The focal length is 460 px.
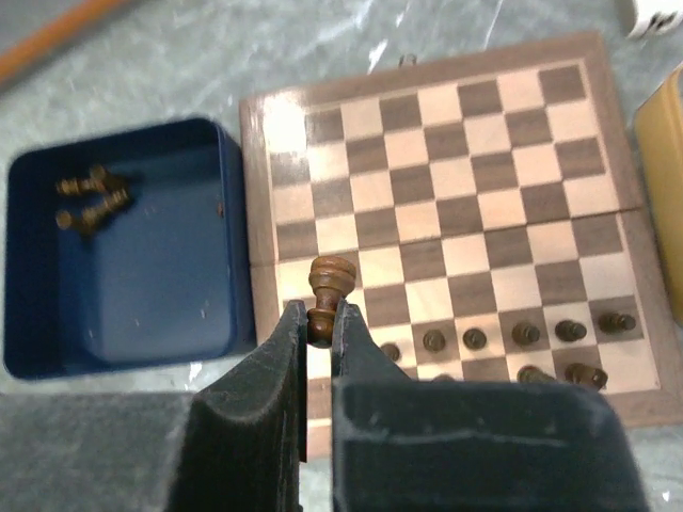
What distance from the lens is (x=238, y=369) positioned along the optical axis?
0.091 meters

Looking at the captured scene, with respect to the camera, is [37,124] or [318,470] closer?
[318,470]

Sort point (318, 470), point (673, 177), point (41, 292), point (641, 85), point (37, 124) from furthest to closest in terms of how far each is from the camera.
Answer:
point (37, 124) > point (41, 292) > point (641, 85) > point (673, 177) > point (318, 470)

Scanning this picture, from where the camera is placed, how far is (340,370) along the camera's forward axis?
90 mm

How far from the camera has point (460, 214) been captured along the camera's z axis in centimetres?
34.0

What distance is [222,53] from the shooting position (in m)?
0.425

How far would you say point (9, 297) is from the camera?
355 millimetres

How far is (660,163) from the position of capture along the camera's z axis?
12.69 inches

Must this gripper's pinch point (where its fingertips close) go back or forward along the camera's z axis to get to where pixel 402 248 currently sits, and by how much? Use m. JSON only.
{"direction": "forward", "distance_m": 0.193}

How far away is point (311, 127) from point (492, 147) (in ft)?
0.465

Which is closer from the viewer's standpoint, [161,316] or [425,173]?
[425,173]

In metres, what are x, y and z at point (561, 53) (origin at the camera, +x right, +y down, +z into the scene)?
(0.169, -0.155, 0.349)

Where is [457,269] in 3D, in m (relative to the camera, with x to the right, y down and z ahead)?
(0.084, 0.010, 0.333)

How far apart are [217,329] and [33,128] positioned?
275 mm

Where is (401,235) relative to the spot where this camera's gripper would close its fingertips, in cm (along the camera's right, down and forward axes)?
(4.9, -3.3, 19.5)

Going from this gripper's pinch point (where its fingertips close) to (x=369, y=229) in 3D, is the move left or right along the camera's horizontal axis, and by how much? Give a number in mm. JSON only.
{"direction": "right", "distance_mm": 25}

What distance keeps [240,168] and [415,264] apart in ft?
0.519

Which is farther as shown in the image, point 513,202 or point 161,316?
point 161,316

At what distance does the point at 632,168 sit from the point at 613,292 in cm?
9.1

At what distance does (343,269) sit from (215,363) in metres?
0.265

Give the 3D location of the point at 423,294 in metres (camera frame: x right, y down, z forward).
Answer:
(0.059, 0.028, 0.334)

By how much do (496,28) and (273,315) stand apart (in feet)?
0.988

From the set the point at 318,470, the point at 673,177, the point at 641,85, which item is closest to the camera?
the point at 318,470

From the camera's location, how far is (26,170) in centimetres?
38.1

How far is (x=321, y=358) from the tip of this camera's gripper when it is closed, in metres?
0.027

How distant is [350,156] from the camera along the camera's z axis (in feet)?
1.185

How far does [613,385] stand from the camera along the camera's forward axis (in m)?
0.305
